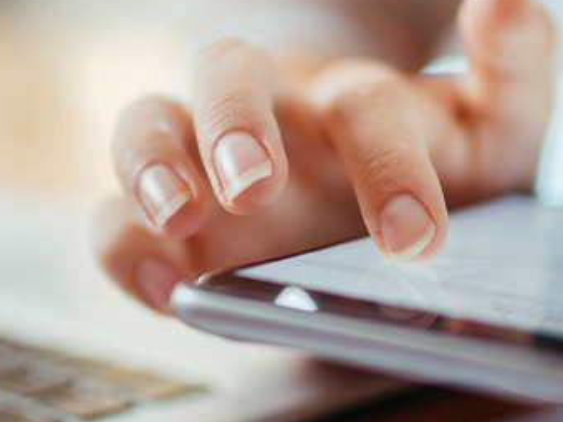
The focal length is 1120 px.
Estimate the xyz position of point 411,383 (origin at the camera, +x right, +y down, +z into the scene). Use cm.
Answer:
(4, 6, 38)

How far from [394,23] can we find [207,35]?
0.13m

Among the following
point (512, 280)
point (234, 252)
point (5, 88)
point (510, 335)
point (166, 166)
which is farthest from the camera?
point (5, 88)

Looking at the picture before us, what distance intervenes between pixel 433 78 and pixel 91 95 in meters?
0.67

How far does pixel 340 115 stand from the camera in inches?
14.2

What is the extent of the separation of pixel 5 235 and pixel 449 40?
0.36 metres

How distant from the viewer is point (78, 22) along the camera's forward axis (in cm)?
229

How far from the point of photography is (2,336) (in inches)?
16.6

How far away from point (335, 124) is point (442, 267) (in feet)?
0.25

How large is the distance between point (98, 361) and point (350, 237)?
0.35ft

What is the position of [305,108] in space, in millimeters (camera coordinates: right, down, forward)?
(9, -37, 412)

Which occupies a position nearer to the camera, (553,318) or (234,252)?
(553,318)

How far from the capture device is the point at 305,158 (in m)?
0.42

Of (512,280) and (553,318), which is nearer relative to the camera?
(553,318)

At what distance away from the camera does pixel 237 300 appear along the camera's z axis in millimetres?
266

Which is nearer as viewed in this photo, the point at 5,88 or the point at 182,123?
the point at 182,123

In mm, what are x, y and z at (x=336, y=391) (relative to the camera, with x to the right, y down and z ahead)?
(18, 57, 353)

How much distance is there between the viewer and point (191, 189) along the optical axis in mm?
339

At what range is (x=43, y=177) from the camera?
0.82 meters

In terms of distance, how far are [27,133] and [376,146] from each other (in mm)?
692

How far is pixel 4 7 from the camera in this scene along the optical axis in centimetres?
254

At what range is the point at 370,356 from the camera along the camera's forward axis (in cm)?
24

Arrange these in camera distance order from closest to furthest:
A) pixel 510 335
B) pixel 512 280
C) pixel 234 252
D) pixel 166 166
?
pixel 510 335 → pixel 512 280 → pixel 166 166 → pixel 234 252
